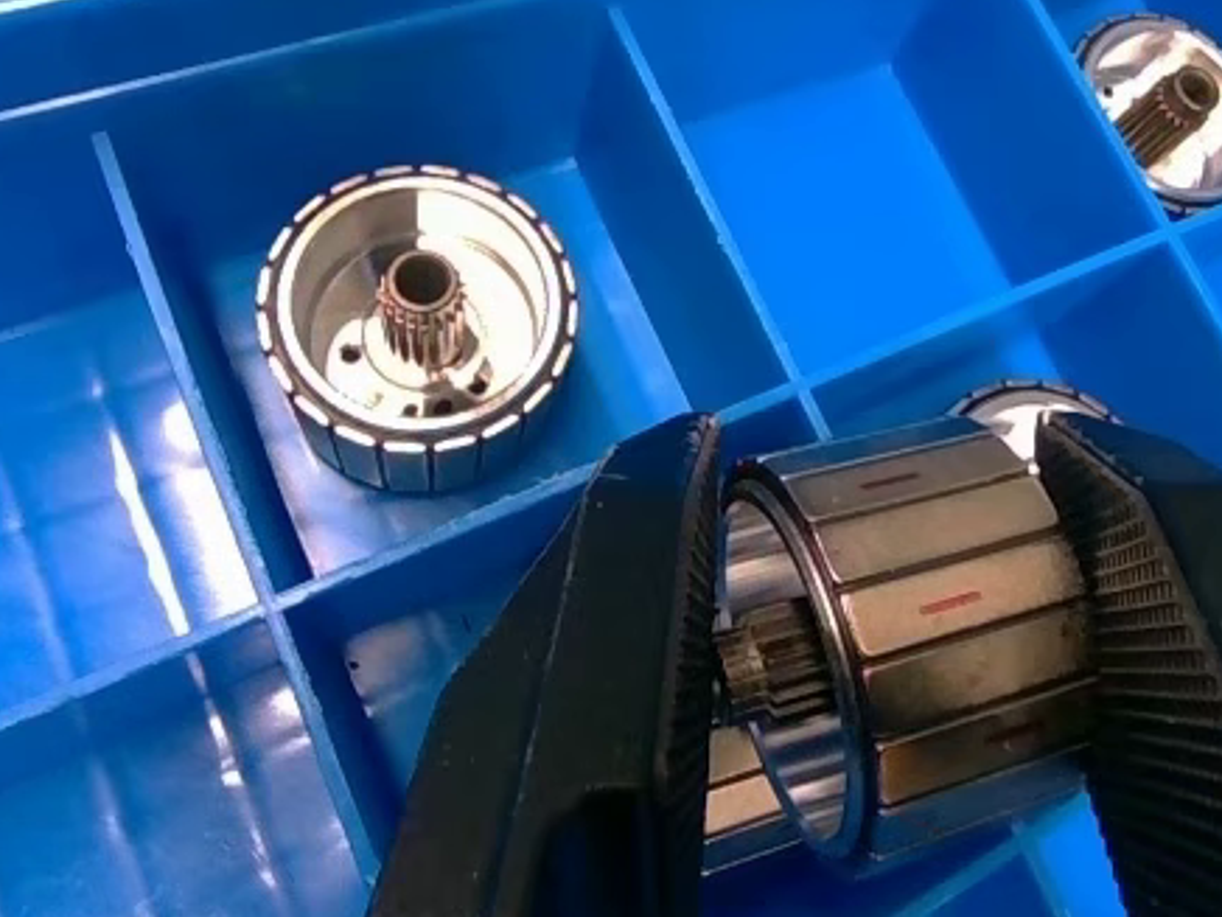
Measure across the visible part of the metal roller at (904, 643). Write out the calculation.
Real size: about 3.1 cm
Edges: (860, 439), (946, 834)
Size in pixels = sqrt((946 - 860)^2 + (834 - 439)^2) = 404 px
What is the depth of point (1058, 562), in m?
0.08
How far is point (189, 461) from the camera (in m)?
0.13
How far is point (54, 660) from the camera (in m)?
0.12
